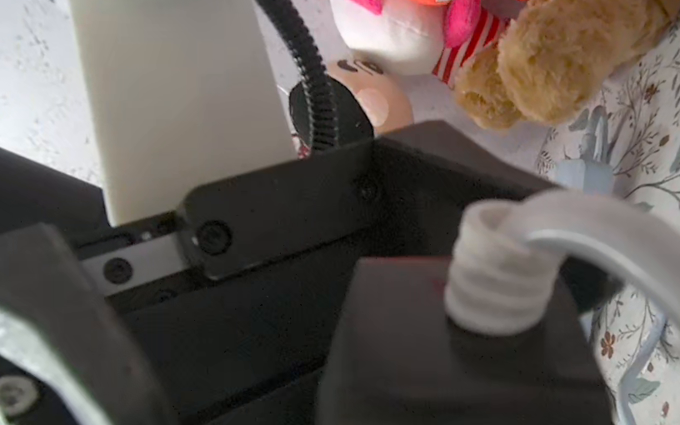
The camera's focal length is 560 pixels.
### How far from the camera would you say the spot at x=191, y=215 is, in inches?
Roughly 5.1 inches.

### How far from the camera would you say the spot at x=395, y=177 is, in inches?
Roughly 5.7 inches.

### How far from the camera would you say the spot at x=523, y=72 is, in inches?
Roughly 13.1 inches.

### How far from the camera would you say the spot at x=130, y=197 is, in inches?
Roughly 5.5 inches.

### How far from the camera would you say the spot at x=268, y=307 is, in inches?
Roughly 5.3 inches.

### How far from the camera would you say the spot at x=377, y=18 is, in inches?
Roughly 19.5 inches.

